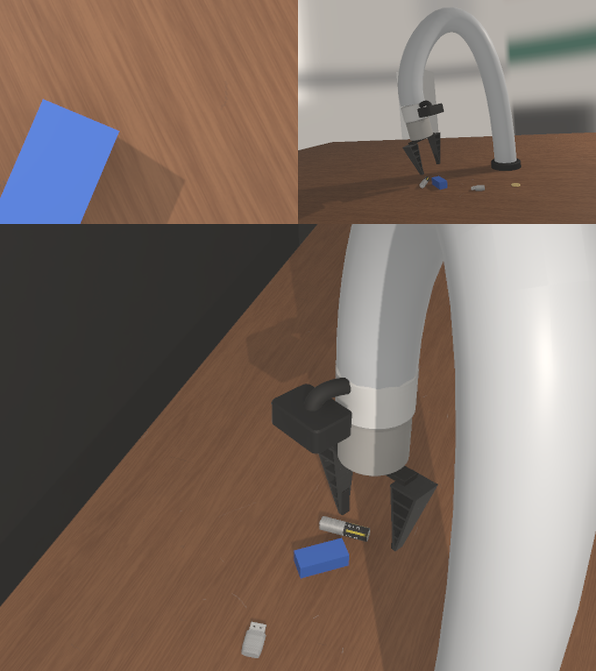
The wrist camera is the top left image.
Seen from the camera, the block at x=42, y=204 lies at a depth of 6 in.
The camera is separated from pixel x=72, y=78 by 7 in.
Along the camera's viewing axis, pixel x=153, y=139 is 7 in out.
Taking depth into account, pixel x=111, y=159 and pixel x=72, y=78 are 1 in apart.
